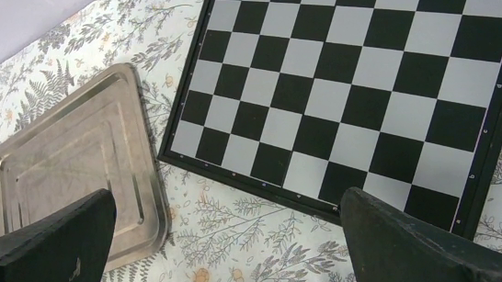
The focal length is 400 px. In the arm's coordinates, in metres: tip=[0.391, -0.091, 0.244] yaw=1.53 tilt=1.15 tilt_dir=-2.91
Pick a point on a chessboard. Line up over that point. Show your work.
Chessboard: at (370, 43)
Going straight down, the gripper lands at: (370, 214)
Error right in the picture ≈ 0.016 m
Error up in the picture ≈ 0.148 m
Picture right, in the arm's axes = (cos(yaw), sin(yaw)) = (cos(1.53), sin(1.53)) = (0.041, 0.999)
Picture up, in the arm's axes = (-sin(yaw), cos(yaw)) = (-0.999, 0.041)
Move = error right * picture right + error up * picture up = 0.016 * (0.041, 0.999) + 0.148 * (-0.999, 0.041) = (-0.147, 0.022) m
Target = tip + move = (0.391, -0.091) + (-0.147, 0.022) = (0.244, -0.069) m
Length of the move = sqrt((-0.147)^2 + 0.022^2) = 0.149 m
Lined up before the move (within 0.02 m)? 0.149 >= 0.02, so no
